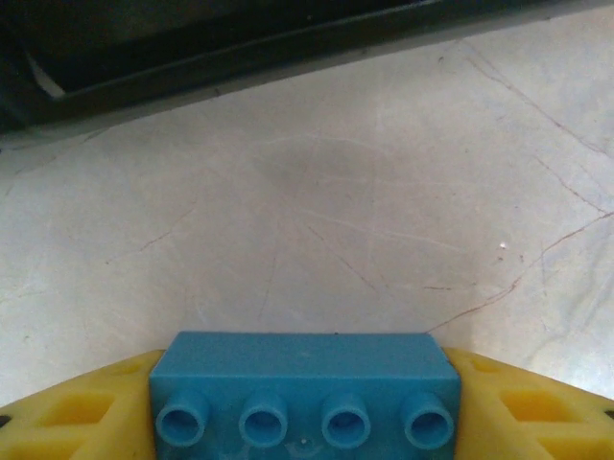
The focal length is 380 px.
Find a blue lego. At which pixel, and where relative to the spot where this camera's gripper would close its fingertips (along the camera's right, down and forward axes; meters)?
[305, 375], offset (0.000, -0.006, -0.018)

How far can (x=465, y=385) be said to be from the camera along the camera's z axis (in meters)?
0.076

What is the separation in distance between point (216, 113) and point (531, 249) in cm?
8.0

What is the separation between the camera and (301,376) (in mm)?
75

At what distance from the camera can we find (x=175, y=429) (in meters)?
0.074

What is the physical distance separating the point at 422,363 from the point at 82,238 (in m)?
0.083

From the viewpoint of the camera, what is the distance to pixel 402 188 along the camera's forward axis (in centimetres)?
8.6

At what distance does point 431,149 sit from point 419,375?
1.92 inches

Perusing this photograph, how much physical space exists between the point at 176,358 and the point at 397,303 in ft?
0.174

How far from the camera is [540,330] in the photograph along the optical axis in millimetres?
94

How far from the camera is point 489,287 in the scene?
0.092 m

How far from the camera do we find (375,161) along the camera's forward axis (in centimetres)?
8.5

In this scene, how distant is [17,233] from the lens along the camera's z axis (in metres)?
0.089

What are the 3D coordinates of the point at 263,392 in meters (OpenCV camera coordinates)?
(-0.008, 0.032, 0.074)

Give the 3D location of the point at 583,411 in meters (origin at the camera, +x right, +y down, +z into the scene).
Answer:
(0.049, 0.031, 0.065)
